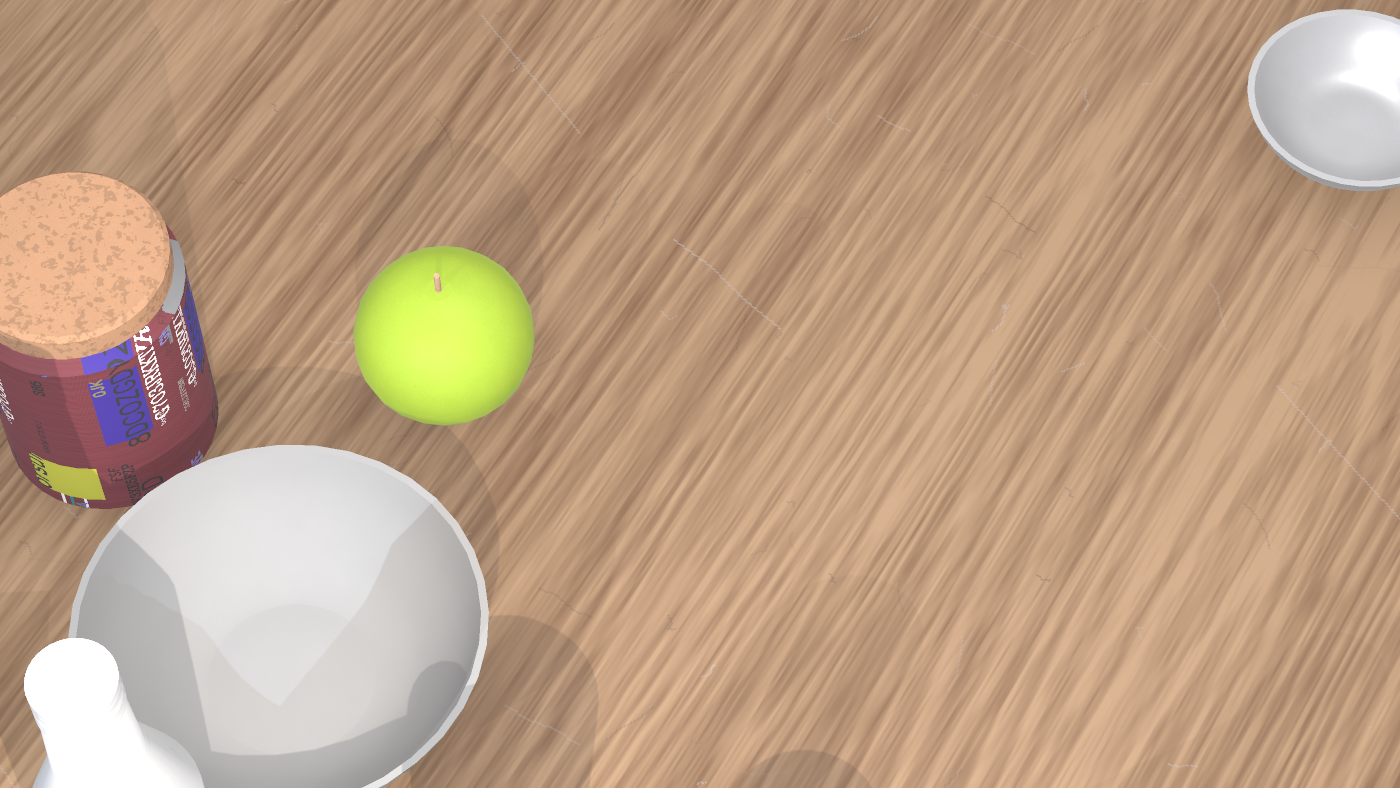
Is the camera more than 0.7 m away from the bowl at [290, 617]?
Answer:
yep
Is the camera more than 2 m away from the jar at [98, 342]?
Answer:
nope
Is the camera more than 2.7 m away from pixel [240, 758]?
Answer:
nope
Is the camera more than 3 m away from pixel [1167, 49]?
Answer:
nope
